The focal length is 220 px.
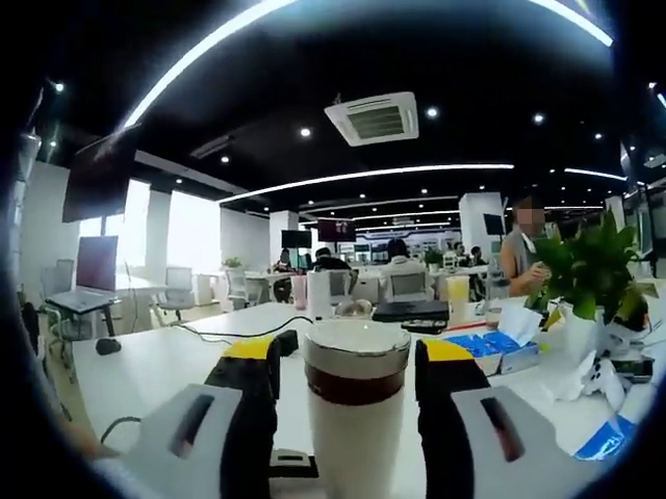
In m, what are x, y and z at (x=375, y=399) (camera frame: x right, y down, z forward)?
(0.014, 0.074, 0.084)

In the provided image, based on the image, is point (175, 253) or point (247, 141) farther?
point (175, 253)

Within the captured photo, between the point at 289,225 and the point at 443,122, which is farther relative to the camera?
the point at 289,225

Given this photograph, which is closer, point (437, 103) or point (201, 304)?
point (437, 103)

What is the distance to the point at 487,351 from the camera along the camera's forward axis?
0.340 m

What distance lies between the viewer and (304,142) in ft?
11.093

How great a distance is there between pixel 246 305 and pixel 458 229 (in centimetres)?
536.5

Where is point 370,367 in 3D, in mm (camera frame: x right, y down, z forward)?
(11, 54, 83)

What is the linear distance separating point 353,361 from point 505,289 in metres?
0.703

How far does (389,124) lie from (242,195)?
4056 millimetres

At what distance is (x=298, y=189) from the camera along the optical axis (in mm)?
5360

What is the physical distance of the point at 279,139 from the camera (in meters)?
3.215

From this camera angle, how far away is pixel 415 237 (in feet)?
18.280

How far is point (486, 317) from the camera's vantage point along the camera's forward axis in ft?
1.916

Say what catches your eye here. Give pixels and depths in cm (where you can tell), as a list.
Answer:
- leafy green plant (592,271)
- square ceiling air vent (373,116): 226.2 cm

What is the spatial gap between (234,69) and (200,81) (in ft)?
1.571

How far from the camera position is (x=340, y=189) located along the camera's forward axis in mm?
5501

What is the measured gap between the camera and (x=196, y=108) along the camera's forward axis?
79.99 inches
